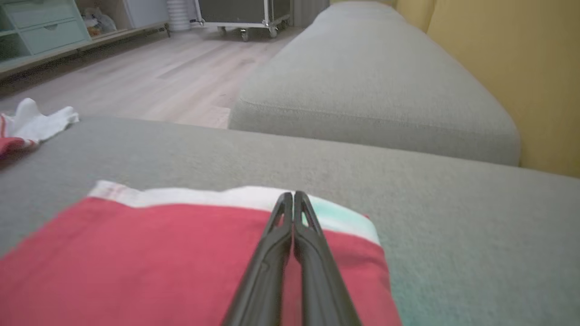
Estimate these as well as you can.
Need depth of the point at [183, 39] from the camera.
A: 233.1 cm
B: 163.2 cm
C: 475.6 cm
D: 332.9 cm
A
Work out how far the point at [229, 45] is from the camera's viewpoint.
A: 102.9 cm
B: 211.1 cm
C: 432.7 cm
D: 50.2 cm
B
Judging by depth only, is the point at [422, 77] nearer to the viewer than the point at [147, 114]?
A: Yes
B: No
A
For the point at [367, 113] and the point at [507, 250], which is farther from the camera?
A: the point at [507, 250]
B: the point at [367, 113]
B
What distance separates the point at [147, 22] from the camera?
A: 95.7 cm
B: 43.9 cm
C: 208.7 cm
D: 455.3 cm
C
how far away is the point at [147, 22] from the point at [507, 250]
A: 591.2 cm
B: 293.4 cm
B
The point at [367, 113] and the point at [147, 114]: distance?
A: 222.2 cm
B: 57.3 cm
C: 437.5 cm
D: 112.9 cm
D
